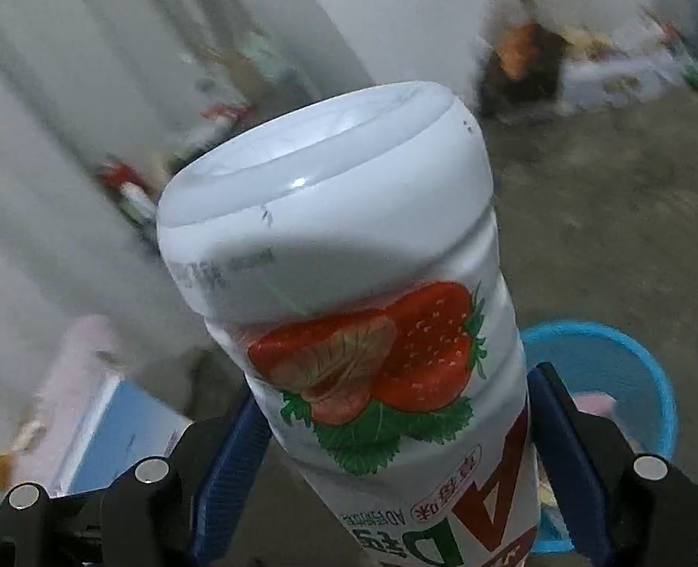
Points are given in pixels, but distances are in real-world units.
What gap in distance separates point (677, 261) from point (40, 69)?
149.3cm

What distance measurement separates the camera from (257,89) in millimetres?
1146

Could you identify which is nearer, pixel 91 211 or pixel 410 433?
pixel 410 433

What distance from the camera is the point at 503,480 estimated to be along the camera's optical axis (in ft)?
0.31

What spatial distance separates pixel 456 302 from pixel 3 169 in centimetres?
121.7

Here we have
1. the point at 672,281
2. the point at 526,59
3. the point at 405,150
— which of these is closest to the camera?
the point at 405,150

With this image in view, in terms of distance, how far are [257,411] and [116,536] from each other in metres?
0.05

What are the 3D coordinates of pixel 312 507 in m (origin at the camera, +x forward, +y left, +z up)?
(0.788, 0.073, -0.404)

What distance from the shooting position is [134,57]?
1.14 m

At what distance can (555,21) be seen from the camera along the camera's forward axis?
1026 millimetres

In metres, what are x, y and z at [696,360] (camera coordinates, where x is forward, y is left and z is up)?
(0.534, -0.487, -0.118)

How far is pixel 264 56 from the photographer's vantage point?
1.12m

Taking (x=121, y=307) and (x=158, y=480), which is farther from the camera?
(x=121, y=307)

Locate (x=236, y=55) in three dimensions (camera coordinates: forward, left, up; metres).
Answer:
(1.089, 0.299, 0.574)

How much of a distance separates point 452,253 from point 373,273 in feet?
0.04

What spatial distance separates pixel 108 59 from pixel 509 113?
1.10 metres

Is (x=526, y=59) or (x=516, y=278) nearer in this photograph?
(x=516, y=278)

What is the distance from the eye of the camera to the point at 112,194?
111.7cm

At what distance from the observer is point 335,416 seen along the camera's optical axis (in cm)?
7.9

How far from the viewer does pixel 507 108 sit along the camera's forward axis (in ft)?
3.52

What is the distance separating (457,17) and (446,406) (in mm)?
1477

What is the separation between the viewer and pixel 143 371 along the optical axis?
3.956 ft

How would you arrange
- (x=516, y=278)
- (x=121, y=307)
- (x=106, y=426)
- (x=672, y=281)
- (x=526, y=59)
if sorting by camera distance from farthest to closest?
(x=121, y=307), (x=526, y=59), (x=516, y=278), (x=672, y=281), (x=106, y=426)
